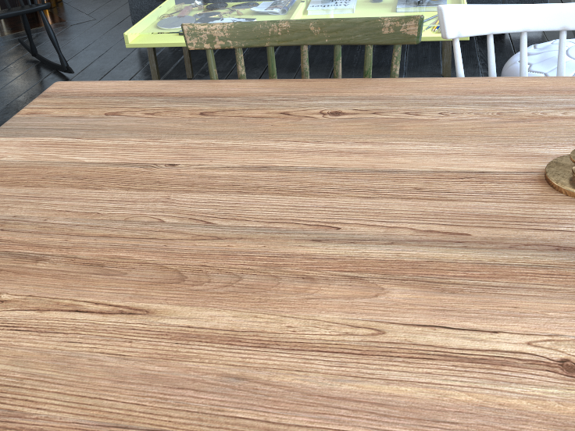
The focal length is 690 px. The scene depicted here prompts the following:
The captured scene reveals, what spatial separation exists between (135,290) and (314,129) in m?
0.45

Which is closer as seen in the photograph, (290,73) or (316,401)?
(316,401)

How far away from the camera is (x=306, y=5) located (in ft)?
36.5

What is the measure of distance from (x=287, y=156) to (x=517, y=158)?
33 centimetres

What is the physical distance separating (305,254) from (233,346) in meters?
0.17

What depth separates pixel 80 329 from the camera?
738 millimetres

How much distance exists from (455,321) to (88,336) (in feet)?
1.23

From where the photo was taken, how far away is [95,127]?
3.91 feet

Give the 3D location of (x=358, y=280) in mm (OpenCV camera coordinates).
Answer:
(77, 71, 775)

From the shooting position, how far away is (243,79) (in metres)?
1.36

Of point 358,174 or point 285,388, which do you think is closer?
point 285,388

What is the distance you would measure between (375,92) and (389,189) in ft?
1.10

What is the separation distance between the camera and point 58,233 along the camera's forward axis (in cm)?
90

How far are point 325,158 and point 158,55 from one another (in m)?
2.98

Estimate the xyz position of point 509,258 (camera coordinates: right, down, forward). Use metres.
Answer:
(0.25, 0.05, 0.79)

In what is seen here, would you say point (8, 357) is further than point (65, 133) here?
No

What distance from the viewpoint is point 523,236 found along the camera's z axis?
2.70 feet

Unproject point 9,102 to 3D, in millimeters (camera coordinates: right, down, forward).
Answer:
(-1388, -560, 3340)

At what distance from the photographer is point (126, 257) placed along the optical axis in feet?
2.78

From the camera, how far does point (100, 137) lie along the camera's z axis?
115 centimetres

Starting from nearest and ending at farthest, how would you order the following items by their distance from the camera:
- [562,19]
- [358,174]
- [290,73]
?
[358,174] < [562,19] < [290,73]

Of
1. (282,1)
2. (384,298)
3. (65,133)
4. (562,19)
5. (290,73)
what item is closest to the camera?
(384,298)

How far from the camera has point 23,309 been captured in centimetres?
77
